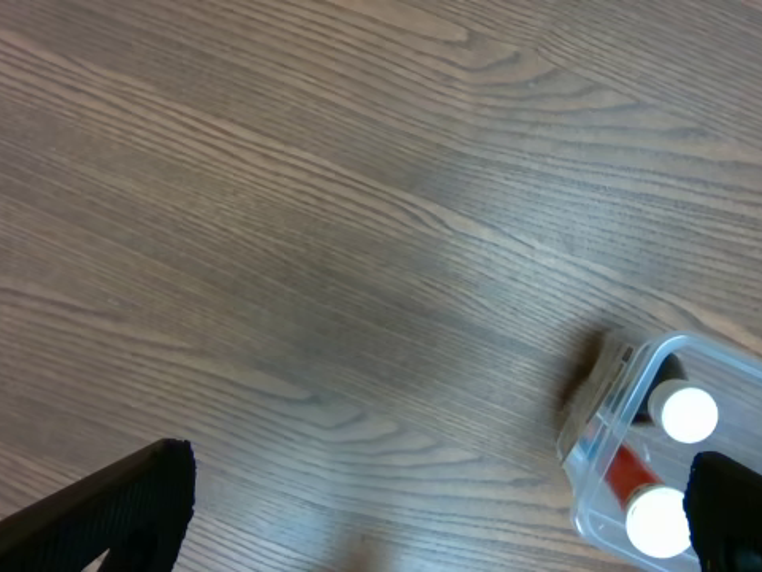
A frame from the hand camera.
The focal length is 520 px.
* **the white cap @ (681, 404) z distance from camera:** 265 mm
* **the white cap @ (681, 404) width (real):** 34 mm
